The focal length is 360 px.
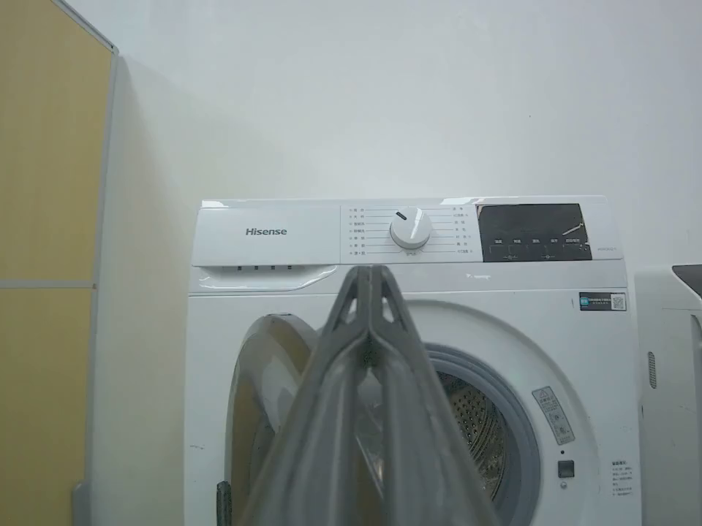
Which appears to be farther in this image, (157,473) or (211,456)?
(157,473)

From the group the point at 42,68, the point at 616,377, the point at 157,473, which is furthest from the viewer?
the point at 157,473

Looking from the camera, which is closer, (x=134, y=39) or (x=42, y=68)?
(x=42, y=68)

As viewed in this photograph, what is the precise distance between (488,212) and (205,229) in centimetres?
40.2

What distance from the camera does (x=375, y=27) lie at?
990 mm

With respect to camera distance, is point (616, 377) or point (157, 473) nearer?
point (616, 377)

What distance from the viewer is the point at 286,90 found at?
1.007m

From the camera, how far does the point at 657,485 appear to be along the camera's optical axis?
0.729m

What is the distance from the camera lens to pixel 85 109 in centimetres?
96.8

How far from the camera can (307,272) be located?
498 mm

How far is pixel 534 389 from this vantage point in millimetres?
472

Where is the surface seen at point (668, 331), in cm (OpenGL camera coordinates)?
(66.3, -14.5, -68.2)

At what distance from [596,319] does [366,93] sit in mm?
818

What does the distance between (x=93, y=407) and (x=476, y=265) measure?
1115 millimetres

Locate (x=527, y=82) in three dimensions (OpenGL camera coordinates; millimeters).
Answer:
(490, 504, -939)

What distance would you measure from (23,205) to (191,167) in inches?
15.08

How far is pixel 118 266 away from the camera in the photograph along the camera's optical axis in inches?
40.66

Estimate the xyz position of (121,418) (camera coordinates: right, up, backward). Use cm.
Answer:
(-63.5, -43.2, -101.4)

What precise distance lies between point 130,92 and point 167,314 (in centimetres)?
66.2

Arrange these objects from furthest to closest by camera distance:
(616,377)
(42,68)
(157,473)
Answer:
(157,473)
(42,68)
(616,377)

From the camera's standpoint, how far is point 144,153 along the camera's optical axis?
1.041m

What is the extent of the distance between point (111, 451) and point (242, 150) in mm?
913

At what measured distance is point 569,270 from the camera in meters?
0.467
